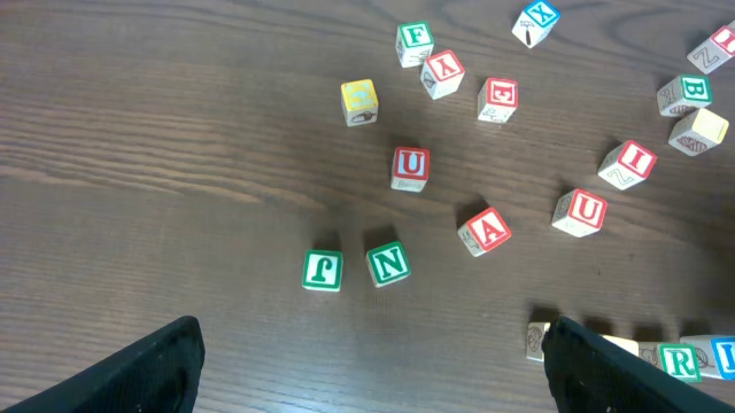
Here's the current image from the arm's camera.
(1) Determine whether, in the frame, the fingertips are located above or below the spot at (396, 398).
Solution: above
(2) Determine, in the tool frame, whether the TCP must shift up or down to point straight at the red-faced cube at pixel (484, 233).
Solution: down
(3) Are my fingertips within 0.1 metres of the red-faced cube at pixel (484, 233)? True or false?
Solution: false
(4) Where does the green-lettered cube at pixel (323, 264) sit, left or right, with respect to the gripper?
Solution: left
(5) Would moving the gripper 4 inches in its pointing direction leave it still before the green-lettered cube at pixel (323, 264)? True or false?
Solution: true
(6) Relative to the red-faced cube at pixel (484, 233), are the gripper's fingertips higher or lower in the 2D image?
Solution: lower
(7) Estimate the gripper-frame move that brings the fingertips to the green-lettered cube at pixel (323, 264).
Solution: 0.037 metres left, 0.102 metres down, 0.180 metres forward
